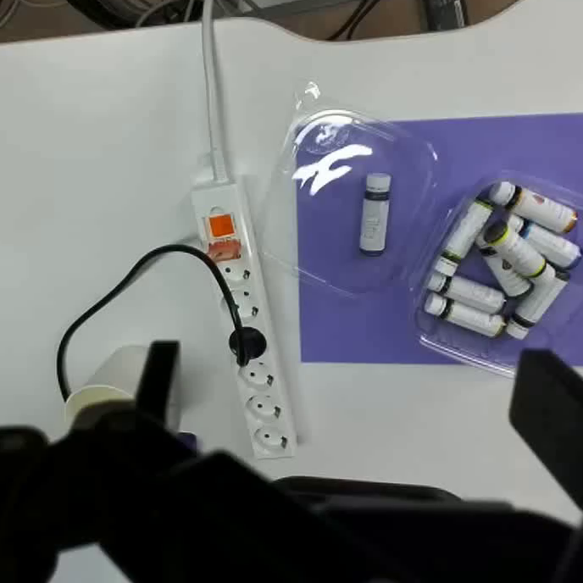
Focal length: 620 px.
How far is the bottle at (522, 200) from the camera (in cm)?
58.6
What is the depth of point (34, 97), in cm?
61.1
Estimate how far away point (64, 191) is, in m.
0.649
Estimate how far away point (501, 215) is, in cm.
58.2
